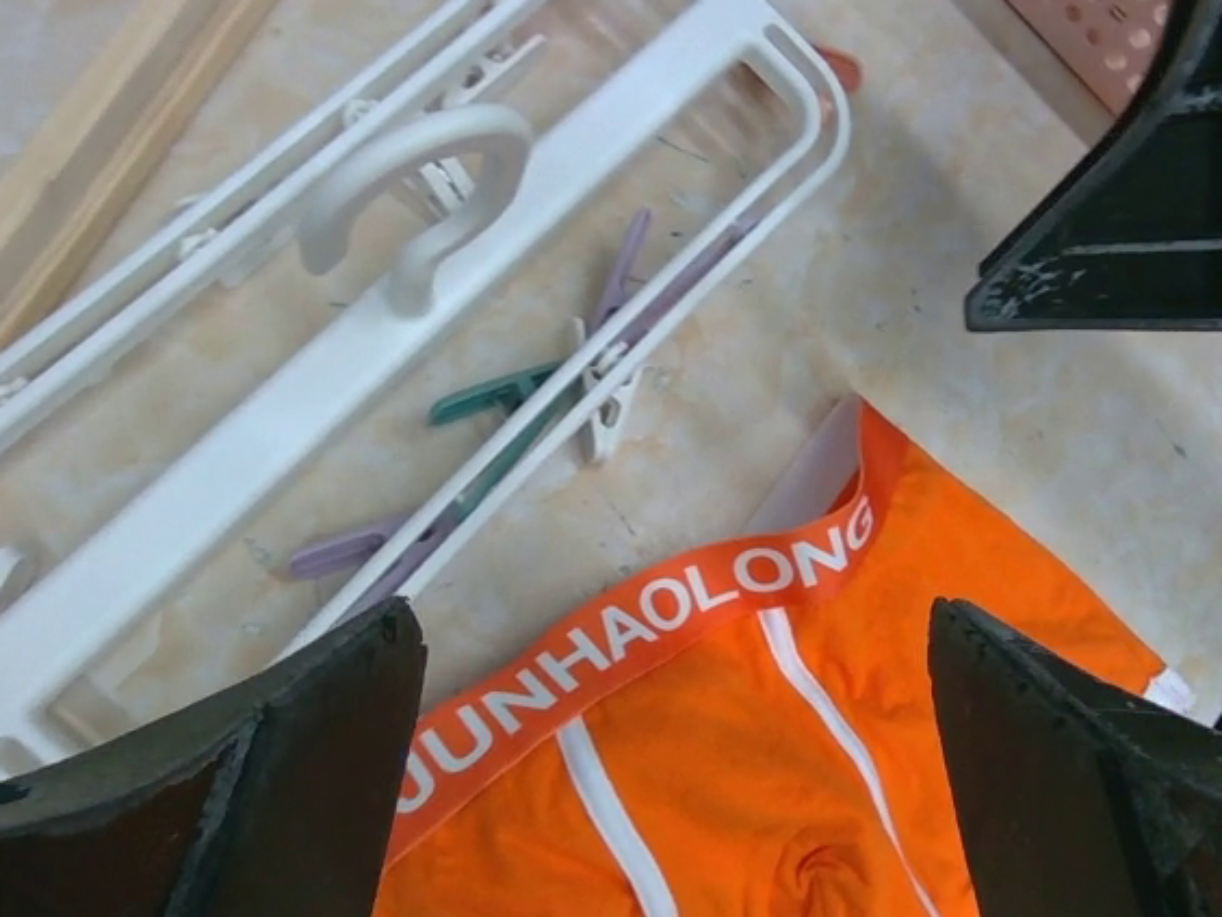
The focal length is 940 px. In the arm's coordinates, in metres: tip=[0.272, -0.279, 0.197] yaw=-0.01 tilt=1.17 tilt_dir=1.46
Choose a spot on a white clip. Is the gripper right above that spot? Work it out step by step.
White clip: pixel (603, 428)
Spot straight below the gripper: (563, 697)
Error right in the image ≈ 0.014 m
Error up in the image ≈ 0.096 m
Image right, in the arm's axes = (cos(yaw), sin(yaw)) = (cos(-0.01), sin(-0.01)) = (1.000, -0.010)
Image up, in the arm's axes = (-sin(yaw), cos(yaw)) = (0.010, 1.000)
Move = error right × image right + error up × image up = 0.014 × (1.000, -0.010) + 0.096 × (0.010, 1.000) = (0.015, 0.096) m
Target = tip + move = (0.272, -0.279) + (0.015, 0.096) = (0.287, -0.183) m
Distance to move = √(0.015² + 0.096²) = 0.097 m
Lined up (within 0.02 m)? 0.097 ≥ 0.02, so no
